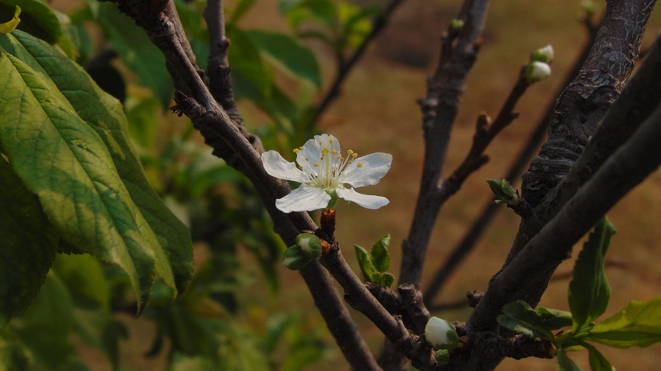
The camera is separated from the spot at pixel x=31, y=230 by 141 millimetres.
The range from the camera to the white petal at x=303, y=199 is 143 millimetres.
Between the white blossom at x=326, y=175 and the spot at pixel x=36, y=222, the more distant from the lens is the white blossom at x=326, y=175.
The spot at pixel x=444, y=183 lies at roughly 212 millimetres from the camera.
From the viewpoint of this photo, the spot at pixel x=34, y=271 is 141 millimetres away.
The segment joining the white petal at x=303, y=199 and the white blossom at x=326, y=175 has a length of 29 millimetres.
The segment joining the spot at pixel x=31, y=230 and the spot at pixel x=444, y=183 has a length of 108 millimetres.
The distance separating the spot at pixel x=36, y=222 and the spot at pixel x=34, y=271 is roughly 8 millimetres.
